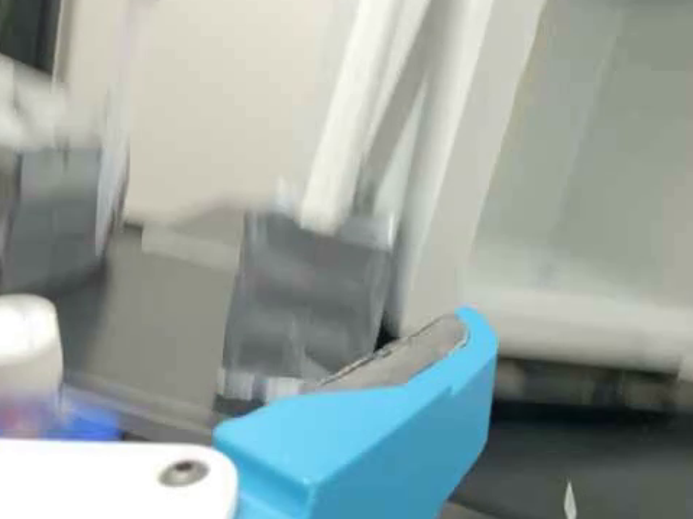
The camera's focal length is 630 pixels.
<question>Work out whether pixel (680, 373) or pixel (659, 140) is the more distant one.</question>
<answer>The farther one is pixel (659, 140).</answer>
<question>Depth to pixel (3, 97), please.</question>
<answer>45.7 cm, roughly.</answer>
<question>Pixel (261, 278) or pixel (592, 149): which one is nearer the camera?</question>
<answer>Pixel (261, 278) is closest.</answer>
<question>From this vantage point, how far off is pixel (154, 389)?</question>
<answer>Its depth is about 38.1 cm.</answer>
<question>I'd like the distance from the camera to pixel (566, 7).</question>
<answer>Depth: 64.1 cm.</answer>
